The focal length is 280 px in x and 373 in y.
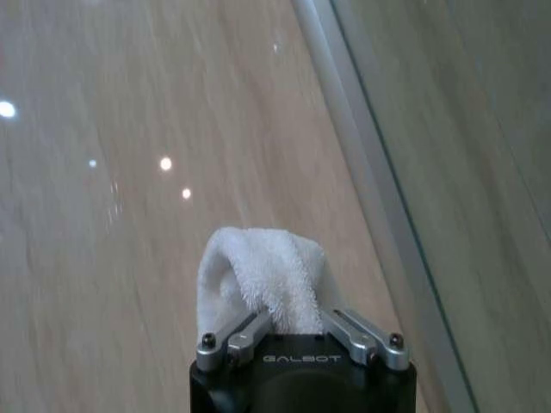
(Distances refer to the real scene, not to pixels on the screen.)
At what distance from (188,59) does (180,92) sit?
0.031 metres

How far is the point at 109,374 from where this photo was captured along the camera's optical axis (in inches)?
10.74

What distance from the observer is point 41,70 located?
0.303 m

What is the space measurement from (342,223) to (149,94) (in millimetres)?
239

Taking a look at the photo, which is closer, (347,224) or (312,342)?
(312,342)

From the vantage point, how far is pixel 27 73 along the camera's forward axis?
0.301 metres

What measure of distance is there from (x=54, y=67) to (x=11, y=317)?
0.653 ft

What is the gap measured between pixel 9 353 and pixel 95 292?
0.085 metres

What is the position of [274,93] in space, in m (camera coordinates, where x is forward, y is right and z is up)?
(0.320, -0.006, 0.101)

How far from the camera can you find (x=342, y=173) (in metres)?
0.315

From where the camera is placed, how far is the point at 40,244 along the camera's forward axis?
11.08 inches

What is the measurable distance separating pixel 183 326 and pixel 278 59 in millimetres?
244

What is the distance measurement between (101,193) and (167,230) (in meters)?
0.076

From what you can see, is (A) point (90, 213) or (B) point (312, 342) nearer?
(B) point (312, 342)

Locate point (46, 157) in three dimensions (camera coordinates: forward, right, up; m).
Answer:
(0.292, -0.245, 0.043)

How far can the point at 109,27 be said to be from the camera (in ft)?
1.035

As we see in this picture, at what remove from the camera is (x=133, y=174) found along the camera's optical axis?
29.8 centimetres

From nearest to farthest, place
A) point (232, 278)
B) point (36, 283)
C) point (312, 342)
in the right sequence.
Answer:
point (312, 342), point (232, 278), point (36, 283)

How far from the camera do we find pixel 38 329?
272 mm

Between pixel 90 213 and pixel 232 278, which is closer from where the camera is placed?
pixel 232 278

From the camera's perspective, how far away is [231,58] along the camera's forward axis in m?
0.322

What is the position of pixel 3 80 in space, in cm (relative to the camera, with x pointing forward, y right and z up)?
(29.8, -29.5, 10.5)

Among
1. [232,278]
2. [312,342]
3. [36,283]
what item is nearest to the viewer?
[312,342]
